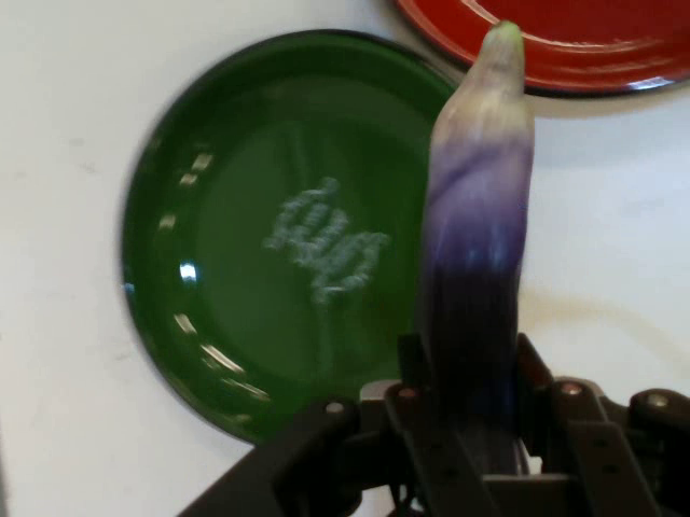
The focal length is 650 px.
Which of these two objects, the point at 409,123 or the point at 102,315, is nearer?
the point at 409,123

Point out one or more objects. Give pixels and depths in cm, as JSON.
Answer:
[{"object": "small purple eggplant", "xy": [477, 249], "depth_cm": 15.5}, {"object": "dark green plate", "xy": [233, 249], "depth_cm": 38.5}, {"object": "red plate", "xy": [571, 60], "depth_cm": 32.9}]

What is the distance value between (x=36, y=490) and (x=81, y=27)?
303mm

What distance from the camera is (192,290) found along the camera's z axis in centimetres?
38.8

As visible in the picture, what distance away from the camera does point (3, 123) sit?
433 millimetres

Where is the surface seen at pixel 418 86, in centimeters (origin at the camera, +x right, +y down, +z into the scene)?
(3.7, -8.8, 33.4)

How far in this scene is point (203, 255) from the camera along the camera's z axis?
38.9 centimetres

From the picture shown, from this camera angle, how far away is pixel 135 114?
0.41 meters

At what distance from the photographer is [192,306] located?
38.7 centimetres

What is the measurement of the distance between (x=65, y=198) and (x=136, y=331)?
0.11 meters

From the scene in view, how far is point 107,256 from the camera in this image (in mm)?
414

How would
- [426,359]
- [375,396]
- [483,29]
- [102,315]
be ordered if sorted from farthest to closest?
[102,315] > [483,29] > [426,359] > [375,396]

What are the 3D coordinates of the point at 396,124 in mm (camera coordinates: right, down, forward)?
(27, -73, 354)

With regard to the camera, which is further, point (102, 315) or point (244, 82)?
point (102, 315)

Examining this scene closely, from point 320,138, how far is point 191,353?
0.477 ft

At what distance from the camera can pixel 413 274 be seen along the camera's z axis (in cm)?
35.7

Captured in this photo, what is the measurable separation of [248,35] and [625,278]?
9.81 inches

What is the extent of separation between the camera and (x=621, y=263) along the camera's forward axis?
33.3 cm
